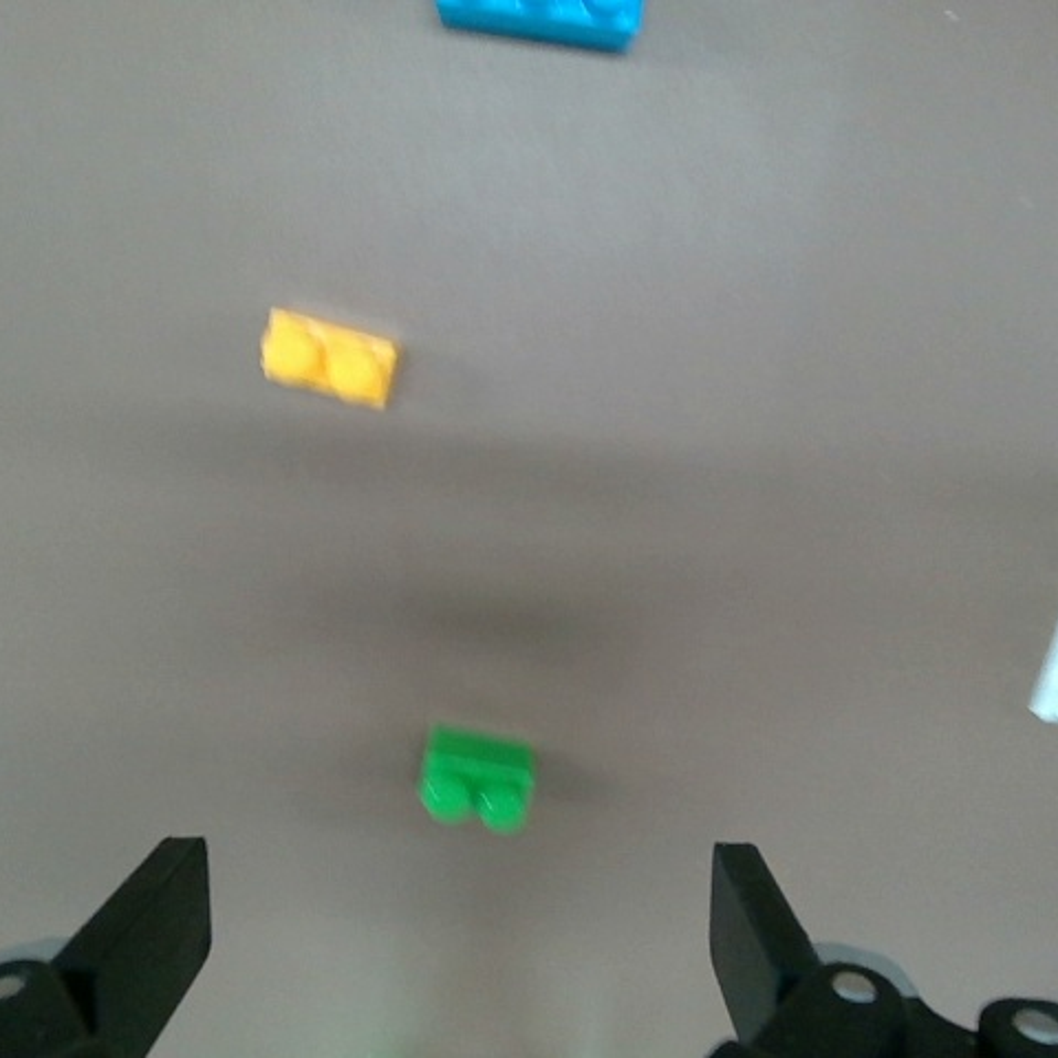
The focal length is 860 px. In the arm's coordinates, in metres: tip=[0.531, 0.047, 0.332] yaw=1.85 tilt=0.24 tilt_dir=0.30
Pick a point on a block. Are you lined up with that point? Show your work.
Block: at (338, 362)
Going straight down, the gripper lands at: (494, 457)
Error right in the picture ≈ -0.075 m
Error up in the picture ≈ 0.060 m
Picture right, in the arm's axes = (cos(yaw), sin(yaw)) = (cos(1.85), sin(1.85)) = (-0.276, 0.961)
Picture up, in the arm's axes = (-sin(yaw), cos(yaw)) = (-0.961, -0.276)
Move = error right · picture right + error up · picture up = -0.075 · (-0.276, 0.961) + 0.060 · (-0.961, -0.276) = (-0.037, -0.089) m
New position = tip + move = (0.531, 0.047) + (-0.037, -0.089) = (0.494, -0.042) m
Distance to move = √((-0.037)² + (-0.089)²) = 0.096 m
Lined up (within 0.02 m)? 0.096 ≥ 0.02, so no
